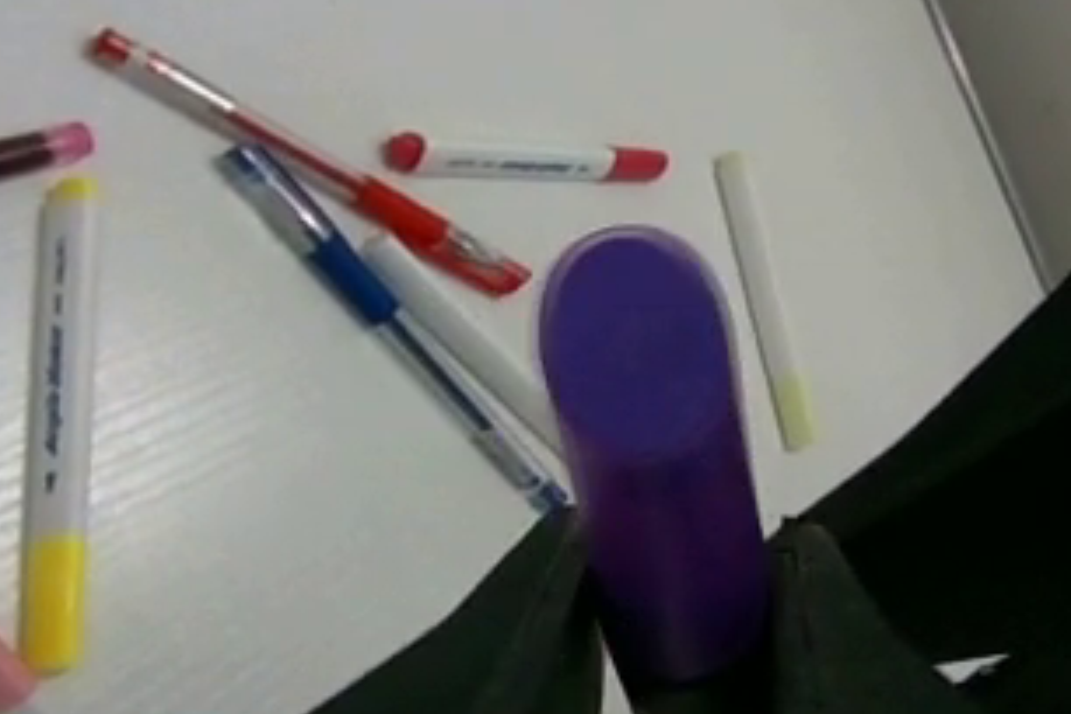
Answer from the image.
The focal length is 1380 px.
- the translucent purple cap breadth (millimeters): 14
